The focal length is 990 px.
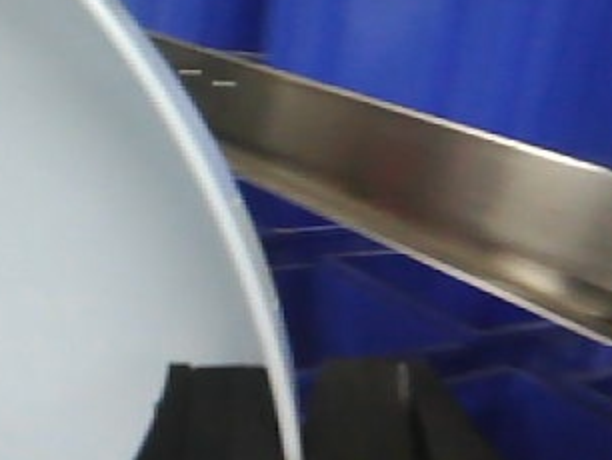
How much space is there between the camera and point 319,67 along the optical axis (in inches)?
33.41

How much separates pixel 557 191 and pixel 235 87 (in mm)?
330

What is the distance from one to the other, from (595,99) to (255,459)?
2.038 ft

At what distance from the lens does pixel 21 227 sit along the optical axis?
0.14 m

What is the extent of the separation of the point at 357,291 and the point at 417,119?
2.655 ft

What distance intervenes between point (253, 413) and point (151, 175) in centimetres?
3.8

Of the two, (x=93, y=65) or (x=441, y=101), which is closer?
(x=93, y=65)

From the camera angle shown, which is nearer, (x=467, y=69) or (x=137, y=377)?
(x=137, y=377)

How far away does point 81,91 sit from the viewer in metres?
0.13

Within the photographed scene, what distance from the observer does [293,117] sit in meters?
0.81

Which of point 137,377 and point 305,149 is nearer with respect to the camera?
point 137,377

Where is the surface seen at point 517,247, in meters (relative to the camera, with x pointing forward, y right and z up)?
(0.664, 0.141, -0.011)

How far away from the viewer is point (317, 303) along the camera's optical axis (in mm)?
1520

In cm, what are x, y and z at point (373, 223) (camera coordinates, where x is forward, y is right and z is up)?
(74.7, 5.1, 0.6)

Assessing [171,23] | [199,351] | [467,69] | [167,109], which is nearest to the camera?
[167,109]

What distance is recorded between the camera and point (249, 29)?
0.95m

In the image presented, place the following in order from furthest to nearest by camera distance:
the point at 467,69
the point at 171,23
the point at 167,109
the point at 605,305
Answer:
the point at 171,23 → the point at 467,69 → the point at 605,305 → the point at 167,109

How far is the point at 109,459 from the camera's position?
14.0 cm

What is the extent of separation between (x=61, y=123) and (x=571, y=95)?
604 mm

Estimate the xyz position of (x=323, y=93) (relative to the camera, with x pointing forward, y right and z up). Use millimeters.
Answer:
(786, 14, 110)

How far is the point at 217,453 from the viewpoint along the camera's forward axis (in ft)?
0.32

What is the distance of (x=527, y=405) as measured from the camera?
3.599 feet
